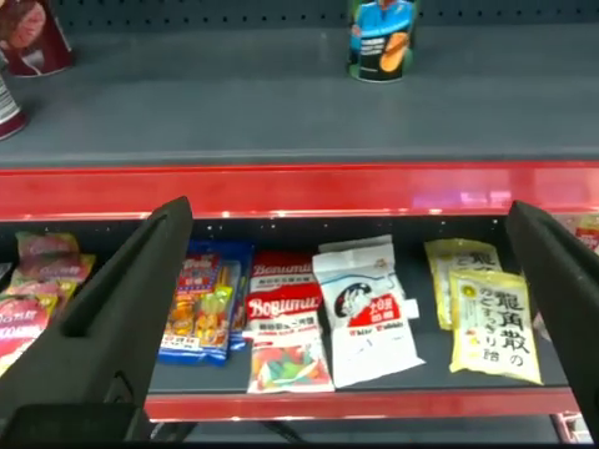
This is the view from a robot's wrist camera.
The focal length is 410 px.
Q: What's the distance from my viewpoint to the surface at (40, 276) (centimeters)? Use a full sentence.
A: From where the picture was taken, the surface at (40, 276) is about 75.2 centimeters away.
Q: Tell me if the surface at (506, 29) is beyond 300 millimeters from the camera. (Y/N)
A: Y.
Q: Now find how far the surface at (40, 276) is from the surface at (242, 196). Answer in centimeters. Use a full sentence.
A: The surface at (40, 276) lies at a distance from the surface at (242, 196) of about 62.0 centimeters.
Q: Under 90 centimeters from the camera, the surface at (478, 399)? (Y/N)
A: Y.
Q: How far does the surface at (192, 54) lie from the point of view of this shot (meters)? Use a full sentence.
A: Along the camera's viewing axis, the surface at (192, 54) is 0.477 meters out.
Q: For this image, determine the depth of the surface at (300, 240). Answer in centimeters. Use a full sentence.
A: The camera sees the surface at (300, 240) at a depth of 78.5 centimeters.
